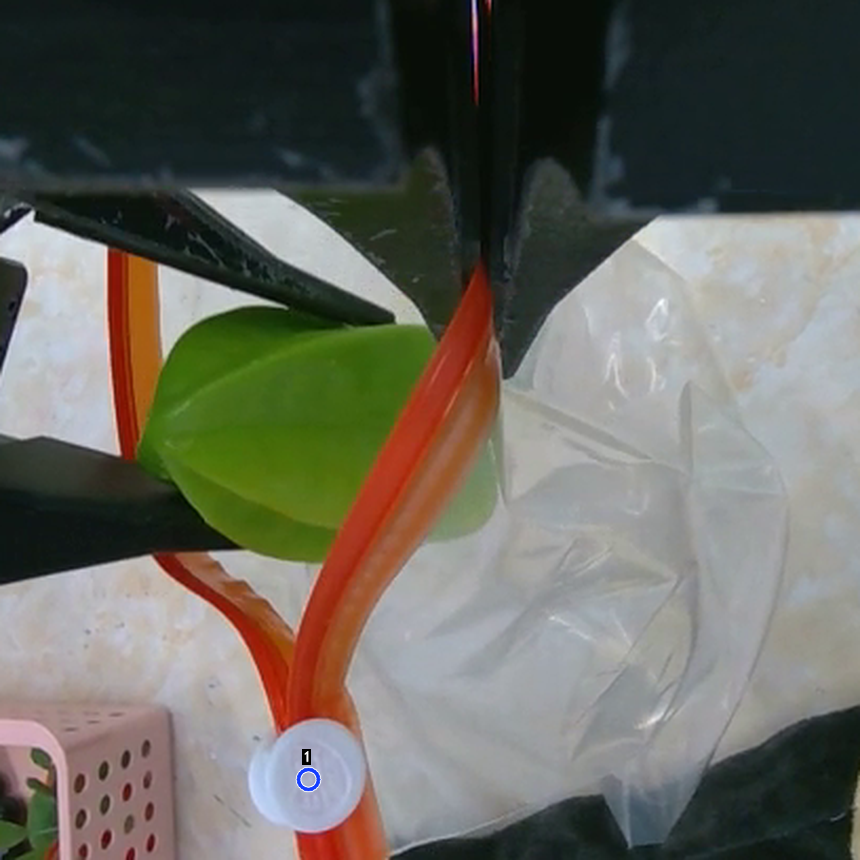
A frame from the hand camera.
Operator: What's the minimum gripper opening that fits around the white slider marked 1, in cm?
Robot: 1.7
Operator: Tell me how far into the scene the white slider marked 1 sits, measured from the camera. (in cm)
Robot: 12.2
